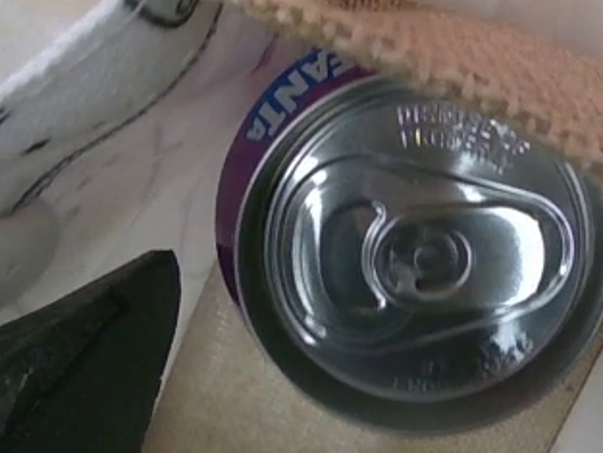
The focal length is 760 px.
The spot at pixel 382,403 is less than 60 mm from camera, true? Nope.
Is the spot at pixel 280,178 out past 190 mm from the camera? Nope.
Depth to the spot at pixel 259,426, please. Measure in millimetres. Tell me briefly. Along the camera's viewing axis, the spot at pixel 259,426 is 239 mm out.
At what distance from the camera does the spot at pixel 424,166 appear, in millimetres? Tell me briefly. Looking through the camera, the spot at pixel 424,166 is about 106 mm away.
